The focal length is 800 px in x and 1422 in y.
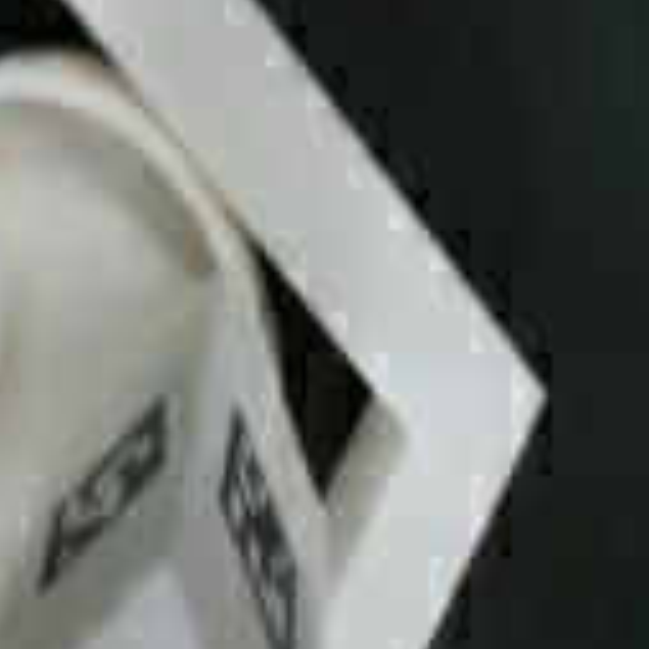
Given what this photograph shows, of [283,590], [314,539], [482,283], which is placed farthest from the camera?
[482,283]

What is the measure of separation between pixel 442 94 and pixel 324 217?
4.3 cm

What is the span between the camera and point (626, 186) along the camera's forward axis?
0.629 ft

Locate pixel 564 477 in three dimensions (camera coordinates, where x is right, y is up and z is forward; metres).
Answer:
(0.058, -0.021, 0.201)

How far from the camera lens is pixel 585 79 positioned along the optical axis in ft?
0.615

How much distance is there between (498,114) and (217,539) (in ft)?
0.355

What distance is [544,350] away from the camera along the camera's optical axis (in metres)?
0.195

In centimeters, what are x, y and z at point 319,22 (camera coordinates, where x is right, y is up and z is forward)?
(-0.1, 3.8, 18.0)

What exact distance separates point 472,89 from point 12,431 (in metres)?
0.113

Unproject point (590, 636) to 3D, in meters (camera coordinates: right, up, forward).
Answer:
(0.066, -0.044, 0.207)

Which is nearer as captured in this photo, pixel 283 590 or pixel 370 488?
pixel 283 590

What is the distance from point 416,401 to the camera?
16.3 cm

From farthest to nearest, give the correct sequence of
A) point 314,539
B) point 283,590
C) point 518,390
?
point 518,390
point 314,539
point 283,590

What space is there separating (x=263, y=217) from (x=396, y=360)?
3.1cm

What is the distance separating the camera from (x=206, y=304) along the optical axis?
141mm

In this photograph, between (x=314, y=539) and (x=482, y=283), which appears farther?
(x=482, y=283)

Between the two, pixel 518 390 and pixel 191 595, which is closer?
pixel 191 595

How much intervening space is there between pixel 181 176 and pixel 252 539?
0.053 metres

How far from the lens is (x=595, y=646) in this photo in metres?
0.208

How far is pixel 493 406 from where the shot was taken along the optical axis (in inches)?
6.49

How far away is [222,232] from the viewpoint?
0.155m

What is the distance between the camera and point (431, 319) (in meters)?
0.161

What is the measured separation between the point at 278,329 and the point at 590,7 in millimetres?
81
